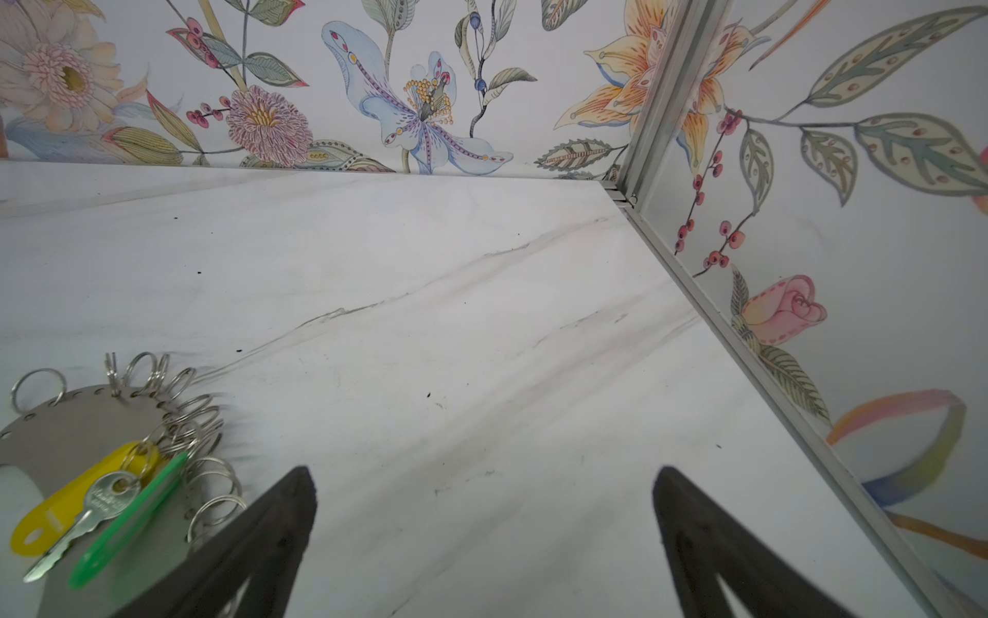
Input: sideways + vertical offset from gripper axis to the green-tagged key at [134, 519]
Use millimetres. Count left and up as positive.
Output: [+144, -58]
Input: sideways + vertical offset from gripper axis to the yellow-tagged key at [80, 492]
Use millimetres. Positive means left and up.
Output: [+178, -58]
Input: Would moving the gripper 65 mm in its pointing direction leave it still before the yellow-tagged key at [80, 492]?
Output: no
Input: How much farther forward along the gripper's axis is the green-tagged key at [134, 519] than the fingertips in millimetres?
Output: 29
